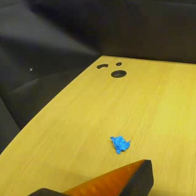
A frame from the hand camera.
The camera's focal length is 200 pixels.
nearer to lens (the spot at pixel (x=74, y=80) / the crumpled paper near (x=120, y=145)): The crumpled paper near (x=120, y=145)
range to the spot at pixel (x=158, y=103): 51 centimetres
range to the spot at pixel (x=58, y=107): 58 centimetres
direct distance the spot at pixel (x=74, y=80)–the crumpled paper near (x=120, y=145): 36 centimetres
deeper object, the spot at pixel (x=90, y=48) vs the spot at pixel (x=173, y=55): The spot at pixel (x=90, y=48)
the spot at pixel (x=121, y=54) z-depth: 73 centimetres
